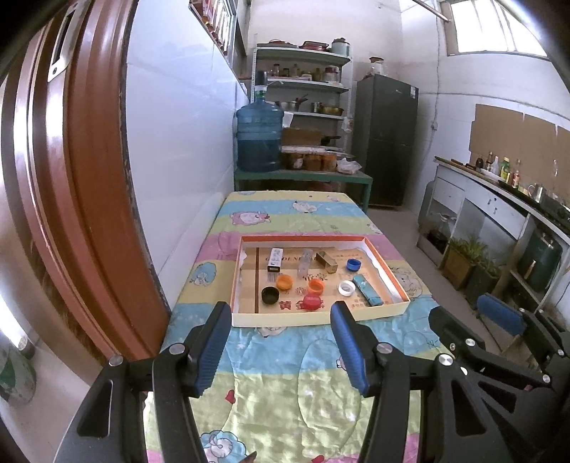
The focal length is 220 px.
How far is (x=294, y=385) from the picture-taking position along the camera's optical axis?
0.240 meters

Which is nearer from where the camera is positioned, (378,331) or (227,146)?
(378,331)

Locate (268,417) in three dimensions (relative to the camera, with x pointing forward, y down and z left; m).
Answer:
(0.200, 0.197, 0.016)

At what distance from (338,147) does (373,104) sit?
0.637m

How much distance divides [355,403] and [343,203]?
2.311 ft

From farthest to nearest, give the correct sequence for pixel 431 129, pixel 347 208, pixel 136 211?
pixel 431 129 > pixel 347 208 > pixel 136 211

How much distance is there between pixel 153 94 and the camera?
212 millimetres

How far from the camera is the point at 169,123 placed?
0.935ft

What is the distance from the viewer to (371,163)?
2016 millimetres

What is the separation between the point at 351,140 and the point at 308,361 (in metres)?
2.430

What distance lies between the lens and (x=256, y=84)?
0.945 meters

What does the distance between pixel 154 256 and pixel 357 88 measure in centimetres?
257.9

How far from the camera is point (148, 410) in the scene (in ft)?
0.585

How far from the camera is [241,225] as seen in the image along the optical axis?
0.609 metres

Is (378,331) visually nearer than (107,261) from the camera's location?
No

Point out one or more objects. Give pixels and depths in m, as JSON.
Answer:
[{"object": "tray", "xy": [313, 319], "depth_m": 0.314}]

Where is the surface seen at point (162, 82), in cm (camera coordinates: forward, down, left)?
(22.6, -25.8, 18.5)

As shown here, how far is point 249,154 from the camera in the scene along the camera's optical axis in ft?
3.737
